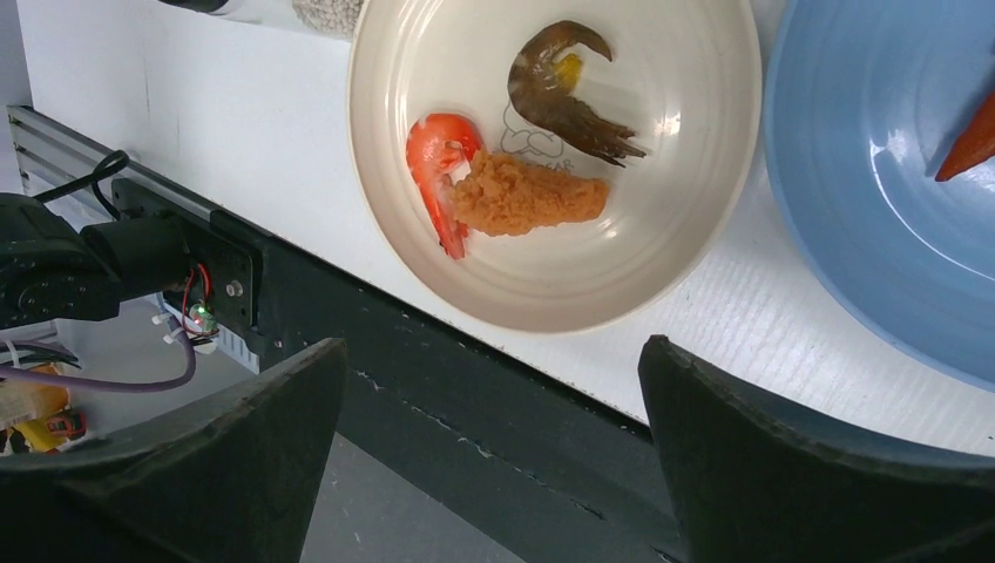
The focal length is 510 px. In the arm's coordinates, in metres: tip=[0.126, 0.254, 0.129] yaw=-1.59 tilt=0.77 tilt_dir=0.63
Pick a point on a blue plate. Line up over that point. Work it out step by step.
Blue plate: at (882, 63)
Spot straight below the gripper: (612, 266)
Gap right in the image ≈ 0.090 m
Gap up in the image ≈ 0.082 m
Image right, in the arm's axes = (cos(yaw), sin(yaw)) = (cos(-1.59), sin(-1.59)) = (-0.019, -1.000)
Image up, in the arm's axes = (-sin(yaw), cos(yaw)) = (1.000, -0.019)
Move = gap right × image right + gap up × image up = 0.090 × (-0.019, -1.000) + 0.082 × (1.000, -0.019) = (0.080, -0.092) m
New position = tip + move = (0.126, 0.254) + (0.080, -0.092) = (0.206, 0.162) m
Length of the move = √(0.080² + (-0.092)²) = 0.122 m
Lined up to begin with (within 0.02 m)? 0.122 ≥ 0.02, so no
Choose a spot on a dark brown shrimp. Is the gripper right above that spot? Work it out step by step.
Dark brown shrimp: at (543, 76)
Spot straight below the gripper: (612, 266)
Gap right in the image ≈ -0.035 m
Gap up in the image ≈ 0.084 m
Image right, in the arm's axes = (cos(yaw), sin(yaw)) = (cos(-1.59), sin(-1.59)) = (-0.019, -1.000)
Image up, in the arm's axes = (-sin(yaw), cos(yaw)) = (1.000, -0.019)
Move = gap right × image right + gap up × image up = -0.035 × (-0.019, -1.000) + 0.084 × (1.000, -0.019) = (0.085, 0.033) m
New position = tip + move = (0.126, 0.254) + (0.085, 0.033) = (0.211, 0.287) m
Length of the move = √(0.085² + 0.033²) = 0.091 m
Lined up (within 0.02 m)? 0.091 ≥ 0.02, so no
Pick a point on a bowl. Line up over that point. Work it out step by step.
Bowl: at (557, 280)
Spot straight below the gripper: (612, 266)
Gap right in the image ≈ -0.028 m
Gap up in the image ≈ -0.012 m
Image right, in the arm's axes = (cos(yaw), sin(yaw)) = (cos(-1.59), sin(-1.59)) = (-0.019, -1.000)
Image up, in the arm's axes = (-sin(yaw), cos(yaw)) = (1.000, -0.019)
Move = gap right × image right + gap up × image up = -0.028 × (-0.019, -1.000) + (-0.012) × (1.000, -0.019) = (-0.011, 0.028) m
New position = tip + move = (0.126, 0.254) + (-0.011, 0.028) = (0.115, 0.282) m
Length of the move = √((-0.011)² + 0.028²) = 0.030 m
Lined up to begin with (within 0.02 m)? 0.030 ≥ 0.02, so no
